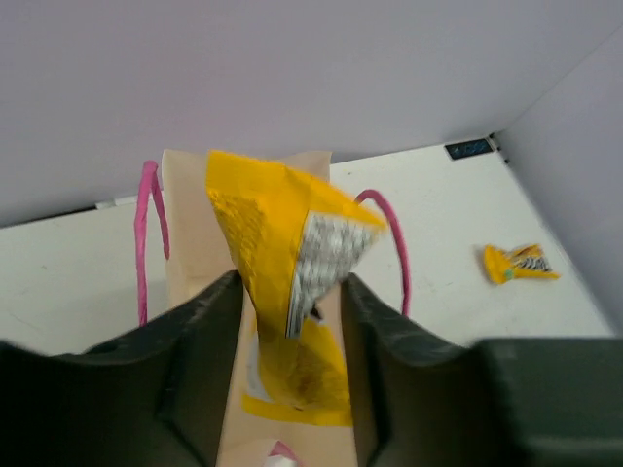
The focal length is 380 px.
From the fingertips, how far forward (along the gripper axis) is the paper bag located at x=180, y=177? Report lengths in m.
0.104 m along the approach axis.
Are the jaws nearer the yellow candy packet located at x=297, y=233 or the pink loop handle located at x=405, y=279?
Pretty sure it's the yellow candy packet.
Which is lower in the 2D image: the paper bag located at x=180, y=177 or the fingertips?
The fingertips are lower in the 2D image.
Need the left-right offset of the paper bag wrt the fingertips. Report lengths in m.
My estimate is 0.075 m left.
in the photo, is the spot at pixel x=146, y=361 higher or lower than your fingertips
The spot at pixel x=146, y=361 is lower in the photo.
